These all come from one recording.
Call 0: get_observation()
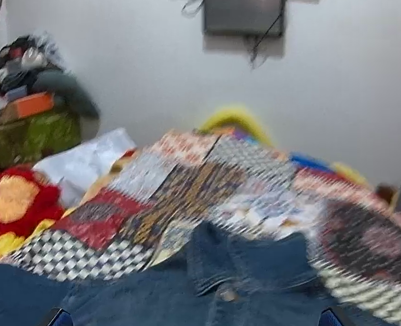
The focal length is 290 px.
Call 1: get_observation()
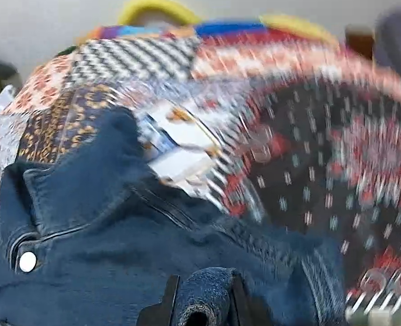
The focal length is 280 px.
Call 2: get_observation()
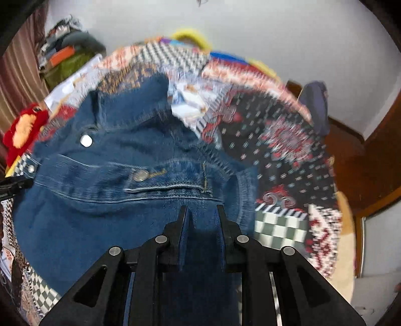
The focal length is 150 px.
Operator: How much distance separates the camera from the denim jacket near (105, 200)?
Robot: about 0.135 m
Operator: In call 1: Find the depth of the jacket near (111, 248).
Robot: about 0.179 m
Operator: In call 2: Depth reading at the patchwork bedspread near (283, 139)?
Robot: about 0.230 m
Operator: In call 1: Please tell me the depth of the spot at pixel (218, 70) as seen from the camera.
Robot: about 0.386 m
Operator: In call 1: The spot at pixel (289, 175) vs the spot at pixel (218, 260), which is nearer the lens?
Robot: the spot at pixel (218, 260)
